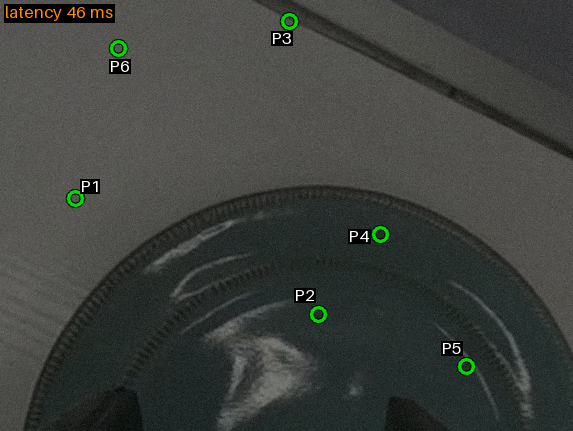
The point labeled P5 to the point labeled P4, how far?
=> 66 millimeters
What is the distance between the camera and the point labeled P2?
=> 318 millimeters
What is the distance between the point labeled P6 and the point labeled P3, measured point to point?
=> 71 millimeters
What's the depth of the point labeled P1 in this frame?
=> 319 millimeters
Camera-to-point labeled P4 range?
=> 320 millimeters
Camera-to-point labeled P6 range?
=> 331 millimeters
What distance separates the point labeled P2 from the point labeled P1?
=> 107 millimeters
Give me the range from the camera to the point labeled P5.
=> 324 millimeters
